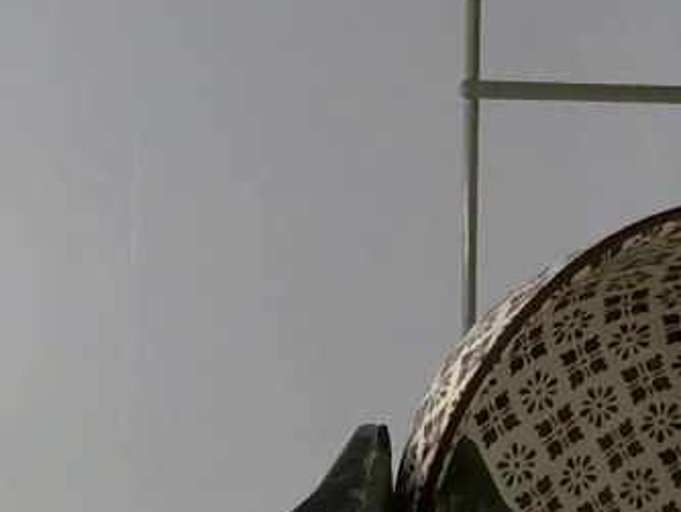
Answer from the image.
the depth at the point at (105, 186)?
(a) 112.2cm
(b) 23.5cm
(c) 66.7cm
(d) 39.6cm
d
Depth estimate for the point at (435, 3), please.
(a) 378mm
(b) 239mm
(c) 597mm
a
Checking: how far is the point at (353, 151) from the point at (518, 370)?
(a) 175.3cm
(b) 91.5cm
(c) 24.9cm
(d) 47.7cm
c
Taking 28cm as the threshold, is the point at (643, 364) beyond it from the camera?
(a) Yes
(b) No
b
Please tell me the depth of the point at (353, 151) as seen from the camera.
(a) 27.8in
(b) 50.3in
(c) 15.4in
c
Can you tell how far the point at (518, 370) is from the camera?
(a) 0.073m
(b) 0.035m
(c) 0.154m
c
